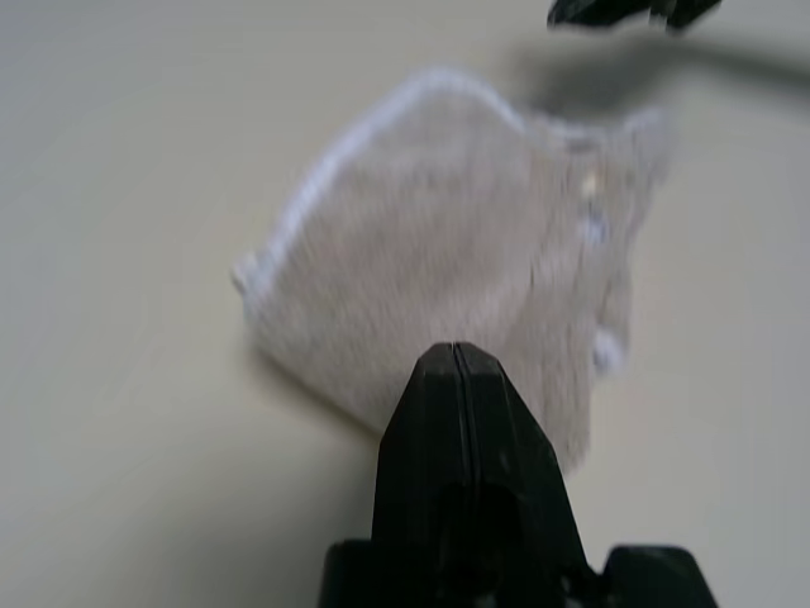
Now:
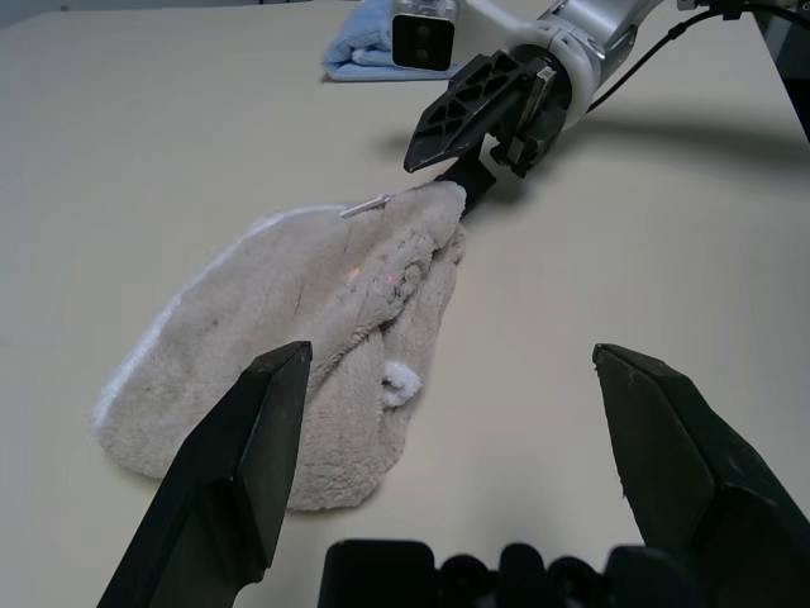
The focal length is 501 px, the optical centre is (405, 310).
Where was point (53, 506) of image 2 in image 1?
[165, 441]
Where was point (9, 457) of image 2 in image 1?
[102, 372]
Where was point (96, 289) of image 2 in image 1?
[179, 175]
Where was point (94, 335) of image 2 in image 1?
[184, 233]
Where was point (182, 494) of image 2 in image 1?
on the gripper
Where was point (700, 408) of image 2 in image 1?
on the gripper
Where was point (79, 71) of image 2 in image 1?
out of view
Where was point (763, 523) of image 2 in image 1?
on the gripper
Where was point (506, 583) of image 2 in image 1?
on the gripper
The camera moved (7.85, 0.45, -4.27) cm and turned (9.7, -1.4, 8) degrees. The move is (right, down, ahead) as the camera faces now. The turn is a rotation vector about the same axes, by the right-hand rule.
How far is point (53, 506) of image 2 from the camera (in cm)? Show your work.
Match in image 1: (165, 441)
Lens distortion: small
Without the rotation = (165, 441) rotated by (-9.7, 1.4, -8) degrees = (192, 569)
Disparity in x = 192 - 53 = 139 px
Pixels from centre = 192 - 405 = -213 px
Depth = (focal length × move right - pixels from centre × move ahead) / disparity = (501 × 7.85 - (-213) × (-4.27)) / 139 = (3932.85 - 909.51) / 139 = 3023.34 / 139 = 21.8 cm
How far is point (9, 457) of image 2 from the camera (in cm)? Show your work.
Match in image 1: (102, 372)
Lens distortion: small
Without the rotation = (102, 372) rotated by (-9.7, 1.4, -8) degrees = (124, 502)
Disparity in x = 124 - 9 = 115 px
Pixels from centre = 124 - 405 = -281 px
Depth = (focal length × move right - pixels from centre × move ahead) / disparity = (501 × 7.85 - (-281) × (-4.27)) / 115 = (3932.85 - 1199.87) / 115 = 2732.98 / 115 = 23.8 cm
